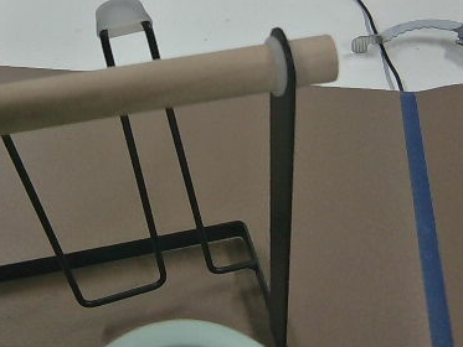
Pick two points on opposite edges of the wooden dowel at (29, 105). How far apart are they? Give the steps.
Real span ≈ 1.3 cm
Edge pixels: (25, 81), (33, 129)
Apparent span = √((33 − 25)² + (129 − 81)²) = 49 px
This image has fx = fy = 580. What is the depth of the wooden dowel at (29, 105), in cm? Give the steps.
Distance = focal length × real span ÷ apparent span = 580 × 1.3 ÷ 49 = 15.4 cm
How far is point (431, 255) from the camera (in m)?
0.306
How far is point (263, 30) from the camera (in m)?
0.644
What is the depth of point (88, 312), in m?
0.295
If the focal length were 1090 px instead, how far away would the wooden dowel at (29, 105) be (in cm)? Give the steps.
Distance = focal length × real span ÷ apparent span = 1090 × 1.3 ÷ 49 = 28.9 cm
